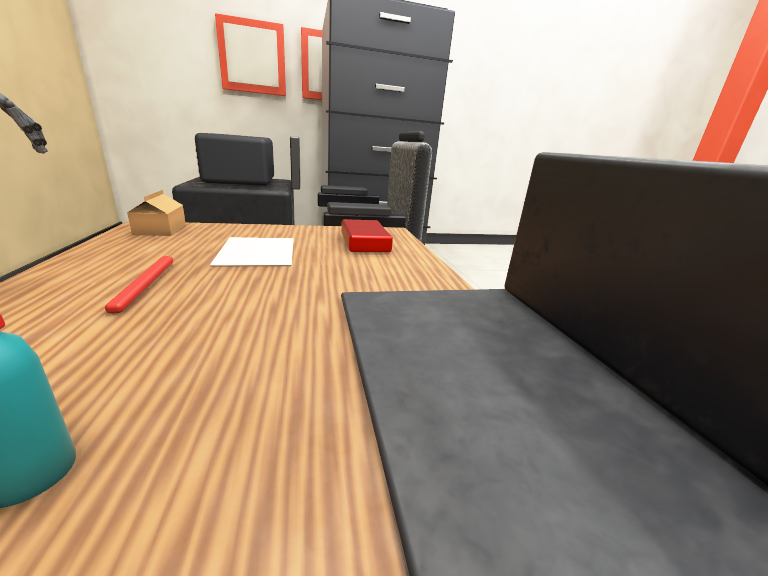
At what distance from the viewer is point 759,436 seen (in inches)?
13.92

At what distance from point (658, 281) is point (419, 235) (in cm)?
125.3

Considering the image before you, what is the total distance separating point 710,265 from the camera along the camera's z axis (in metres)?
0.393

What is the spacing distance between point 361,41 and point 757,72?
11.779 feet

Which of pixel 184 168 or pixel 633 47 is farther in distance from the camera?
pixel 633 47

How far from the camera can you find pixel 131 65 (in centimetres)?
284.0

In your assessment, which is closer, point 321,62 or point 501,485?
point 501,485

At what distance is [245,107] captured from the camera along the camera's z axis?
123.56 inches

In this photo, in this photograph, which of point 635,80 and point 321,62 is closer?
point 321,62

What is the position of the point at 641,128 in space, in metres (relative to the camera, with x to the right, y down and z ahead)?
(3.190, -1.976, 4.125)

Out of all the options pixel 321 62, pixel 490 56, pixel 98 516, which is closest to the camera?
pixel 98 516

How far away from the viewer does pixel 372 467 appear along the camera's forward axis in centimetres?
35.8

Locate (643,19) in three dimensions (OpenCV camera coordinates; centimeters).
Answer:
(281.3, -291.0, 360.9)

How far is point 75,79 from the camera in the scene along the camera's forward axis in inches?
105.55

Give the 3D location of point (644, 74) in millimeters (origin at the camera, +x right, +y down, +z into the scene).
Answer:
(3018, -2474, 3857)

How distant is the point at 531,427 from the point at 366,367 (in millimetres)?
229

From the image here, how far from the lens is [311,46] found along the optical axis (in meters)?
3.008

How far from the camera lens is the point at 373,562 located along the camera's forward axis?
0.277 m

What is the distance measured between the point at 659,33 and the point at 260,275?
5249 millimetres

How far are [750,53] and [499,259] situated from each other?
9.205 feet

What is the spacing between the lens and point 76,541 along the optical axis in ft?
0.900

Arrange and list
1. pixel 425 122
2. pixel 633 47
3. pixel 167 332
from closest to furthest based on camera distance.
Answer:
pixel 167 332 → pixel 425 122 → pixel 633 47

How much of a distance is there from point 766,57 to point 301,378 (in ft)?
15.726
